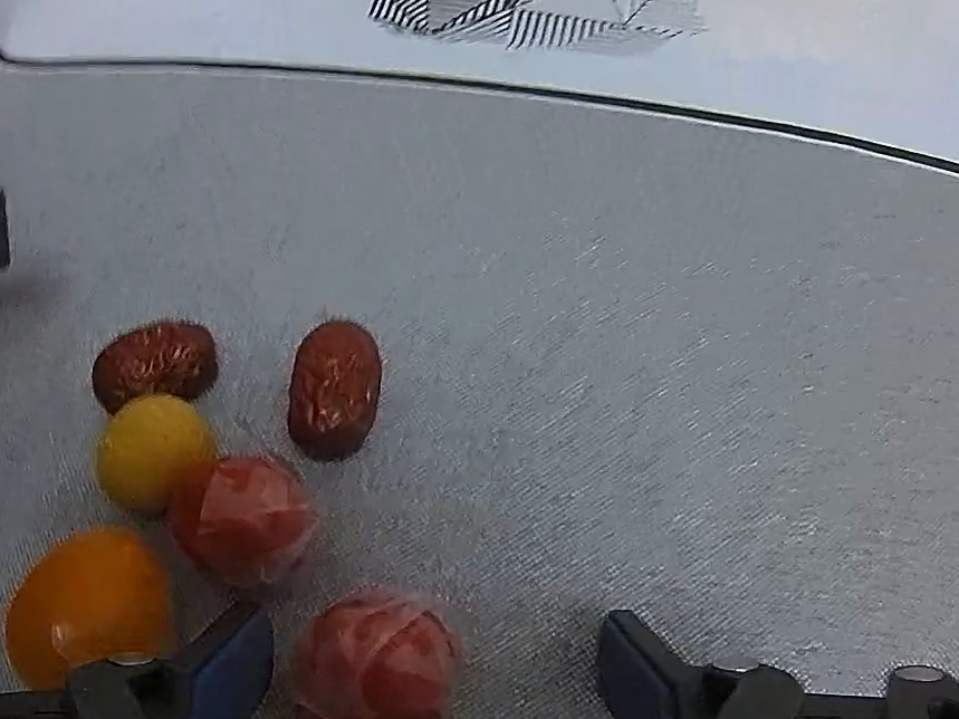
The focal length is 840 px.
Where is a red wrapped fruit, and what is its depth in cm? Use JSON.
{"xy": [375, 674], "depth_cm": 14.4}
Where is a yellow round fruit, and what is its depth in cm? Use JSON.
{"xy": [155, 453], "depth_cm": 17.9}
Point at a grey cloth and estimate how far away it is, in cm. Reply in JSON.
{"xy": [669, 406], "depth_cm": 19.7}
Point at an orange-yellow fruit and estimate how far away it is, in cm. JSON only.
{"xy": [88, 607], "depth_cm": 15.2}
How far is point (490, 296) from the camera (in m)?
0.219
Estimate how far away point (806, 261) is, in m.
0.217
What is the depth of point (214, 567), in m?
0.166
